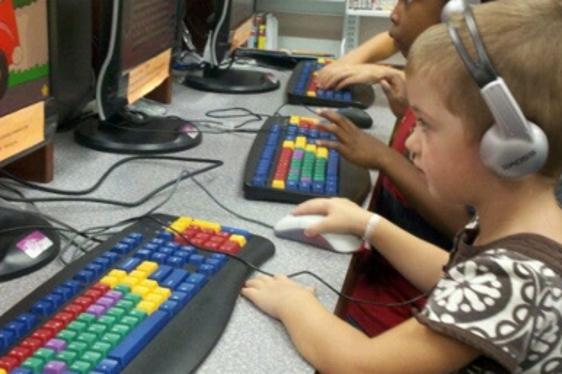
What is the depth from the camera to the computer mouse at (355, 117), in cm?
154.7
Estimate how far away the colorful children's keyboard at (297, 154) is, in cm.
115.1
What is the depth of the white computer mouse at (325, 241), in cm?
92.9
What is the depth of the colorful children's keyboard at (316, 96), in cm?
169.8
